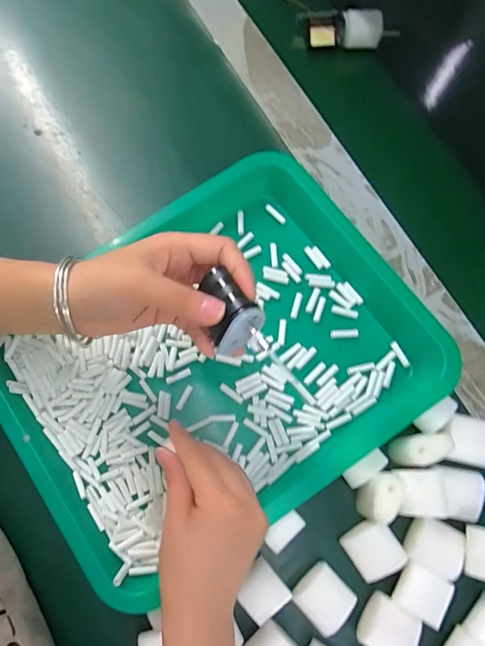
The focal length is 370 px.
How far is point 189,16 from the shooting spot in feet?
1.532

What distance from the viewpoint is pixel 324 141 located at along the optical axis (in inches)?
16.38

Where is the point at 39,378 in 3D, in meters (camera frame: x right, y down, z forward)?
(-0.171, 0.047, 0.291)

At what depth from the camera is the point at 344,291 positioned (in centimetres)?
35.3

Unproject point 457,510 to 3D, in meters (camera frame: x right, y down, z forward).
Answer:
(0.161, 0.144, 0.285)

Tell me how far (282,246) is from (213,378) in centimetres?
13.9

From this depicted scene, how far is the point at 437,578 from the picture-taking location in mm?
265

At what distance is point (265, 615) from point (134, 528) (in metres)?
0.114

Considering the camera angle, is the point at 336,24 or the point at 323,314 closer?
the point at 323,314

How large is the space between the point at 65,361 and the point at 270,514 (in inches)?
8.15

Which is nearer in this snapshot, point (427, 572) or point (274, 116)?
point (427, 572)

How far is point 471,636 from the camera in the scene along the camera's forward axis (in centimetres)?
25.7

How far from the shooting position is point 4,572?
0.726 ft

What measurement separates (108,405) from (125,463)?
0.051m

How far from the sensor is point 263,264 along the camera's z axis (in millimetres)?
357

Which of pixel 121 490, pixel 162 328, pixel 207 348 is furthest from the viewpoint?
pixel 162 328

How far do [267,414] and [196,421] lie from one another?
0.059 metres

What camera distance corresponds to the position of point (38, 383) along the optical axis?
29.1cm

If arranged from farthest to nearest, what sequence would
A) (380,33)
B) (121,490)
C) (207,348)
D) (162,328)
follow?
1. (380,33)
2. (162,328)
3. (121,490)
4. (207,348)

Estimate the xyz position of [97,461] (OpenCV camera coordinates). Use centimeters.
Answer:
(-11.9, 11.5, 28.1)

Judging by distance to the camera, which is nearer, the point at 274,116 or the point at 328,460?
the point at 328,460

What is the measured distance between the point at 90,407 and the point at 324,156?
33.1cm

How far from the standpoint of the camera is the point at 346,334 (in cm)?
34.1
